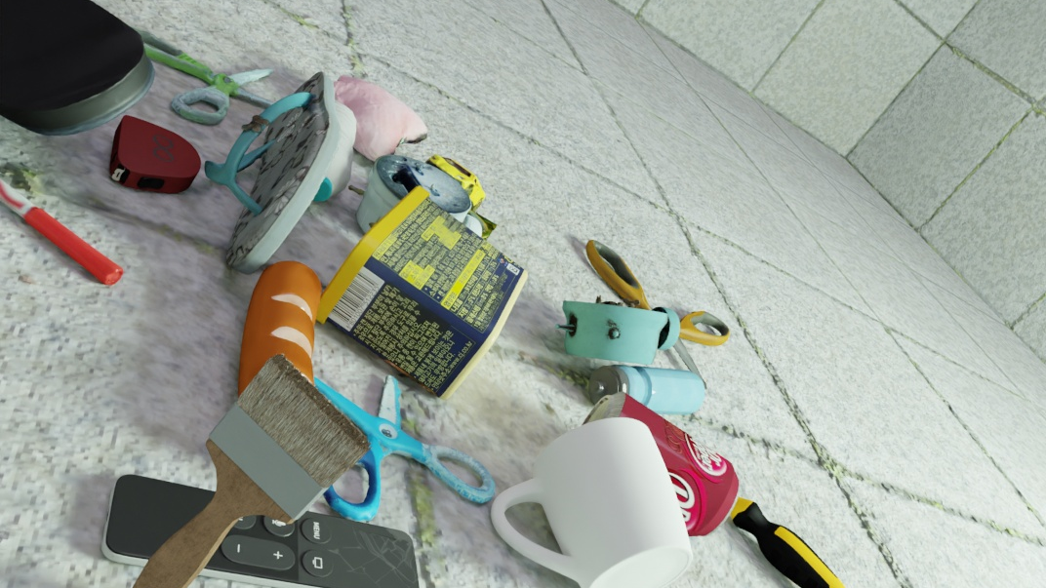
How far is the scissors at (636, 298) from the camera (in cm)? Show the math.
Opposite edges: (585, 249), (726, 341)
True size across the line of sight ≈ 17.7 cm
Size in the image = sqrt((726 - 585)^2 + (341 - 249)^2) = 168 px
Focal length ≈ 900 px
Distance = focal length * true size / size in the image = 900 * 17.7 / 168 = 94.8 cm
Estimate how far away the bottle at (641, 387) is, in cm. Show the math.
Opposite edges: (588, 384), (705, 395)
True size across the line of sight ≈ 9.9 cm
Size in the image = sqrt((705 - 588)^2 + (395 - 384)^2) = 118 px
Distance = focal length * true size / size in the image = 900 * 9.9 / 118 = 75.5 cm
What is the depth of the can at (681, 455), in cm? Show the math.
Opposite edges: (605, 395), (721, 522)
True size across the line of sight ≈ 12.3 cm
Size in the image = sqrt((721 - 605)^2 + (522 - 395)^2) = 172 px
Distance = focal length * true size / size in the image = 900 * 12.3 / 172 = 64.4 cm
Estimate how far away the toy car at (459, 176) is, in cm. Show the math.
Opposite edges: (432, 155), (480, 205)
True size across the line of sight ≈ 6.4 cm
Size in the image = sqrt((480 - 432)^2 + (205 - 155)^2) = 69 px
Distance = focal length * true size / size in the image = 900 * 6.4 / 69 = 83.5 cm
